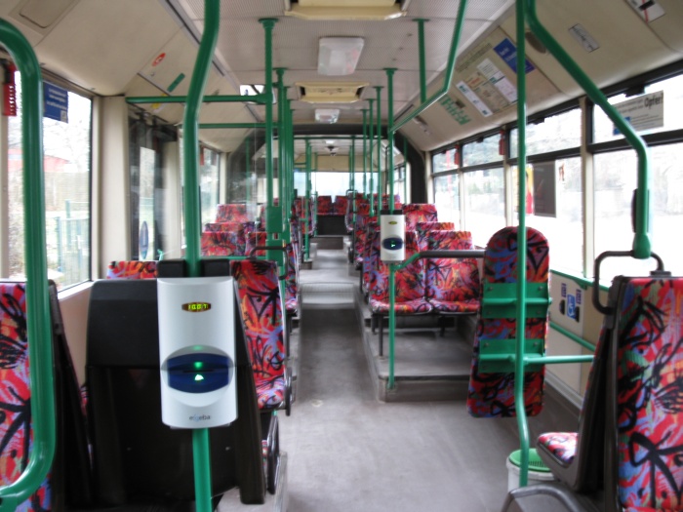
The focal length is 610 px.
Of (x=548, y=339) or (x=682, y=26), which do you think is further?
(x=548, y=339)

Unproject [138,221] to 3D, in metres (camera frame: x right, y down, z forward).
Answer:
(-1.49, -0.25, 4.48)

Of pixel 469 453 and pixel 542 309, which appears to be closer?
pixel 542 309

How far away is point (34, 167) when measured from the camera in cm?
115

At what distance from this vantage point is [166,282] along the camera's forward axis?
3.41 ft

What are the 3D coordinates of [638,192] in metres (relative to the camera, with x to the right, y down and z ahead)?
(0.83, -0.18, 1.71)

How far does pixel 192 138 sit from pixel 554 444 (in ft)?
5.11

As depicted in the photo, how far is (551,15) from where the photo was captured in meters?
3.25

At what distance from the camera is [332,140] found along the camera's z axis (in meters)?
12.2

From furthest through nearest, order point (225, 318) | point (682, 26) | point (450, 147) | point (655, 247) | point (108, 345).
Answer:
point (450, 147) → point (655, 247) → point (682, 26) → point (108, 345) → point (225, 318)

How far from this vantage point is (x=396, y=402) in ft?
14.6

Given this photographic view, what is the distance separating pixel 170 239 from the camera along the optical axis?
541cm

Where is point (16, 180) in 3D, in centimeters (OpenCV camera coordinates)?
(-154, -36, 289)

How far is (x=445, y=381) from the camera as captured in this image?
448 centimetres

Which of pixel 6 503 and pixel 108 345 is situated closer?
pixel 6 503

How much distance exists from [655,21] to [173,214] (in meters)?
4.05

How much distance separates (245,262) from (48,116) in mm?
1479

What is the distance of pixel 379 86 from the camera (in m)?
6.09

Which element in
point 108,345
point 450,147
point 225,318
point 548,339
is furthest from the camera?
point 450,147

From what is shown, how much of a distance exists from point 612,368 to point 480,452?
224 cm

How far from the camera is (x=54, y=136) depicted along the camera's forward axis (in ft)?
11.6

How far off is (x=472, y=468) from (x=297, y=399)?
61.8 inches

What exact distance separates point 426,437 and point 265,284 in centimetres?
157
